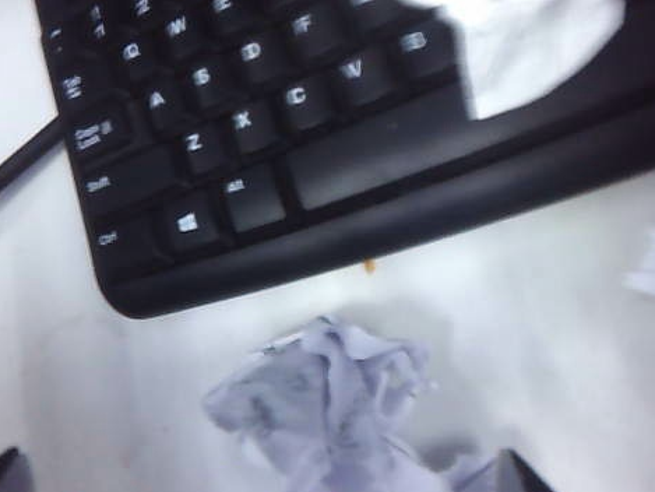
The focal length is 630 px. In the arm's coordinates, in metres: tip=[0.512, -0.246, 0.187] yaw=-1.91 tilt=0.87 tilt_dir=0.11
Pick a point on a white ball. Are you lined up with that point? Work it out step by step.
White ball: at (331, 424)
Where the gripper would land if it went straight down: (435, 419)
Error right in the image ≈ -0.026 m
Error up in the image ≈ -0.003 m
Image right, in the arm's axes = (cos(yaw), sin(yaw)) = (cos(-1.91), sin(-1.91)) = (-0.333, -0.943)
Image up, in the arm's axes = (-sin(yaw), cos(yaw)) = (0.943, -0.333)
Move = error right * image right + error up * image up = -0.026 * (-0.333, -0.943) + (-0.003) * (0.943, -0.333) = (0.006, 0.026) m
Goal = tip + move = (0.512, -0.246) + (0.006, 0.026) = (0.518, -0.220) m
Distance to move = sqrt(0.006^2 + 0.026^2) = 0.027 m
Lined up (within 0.02 m)? 0.027 >= 0.02, so no
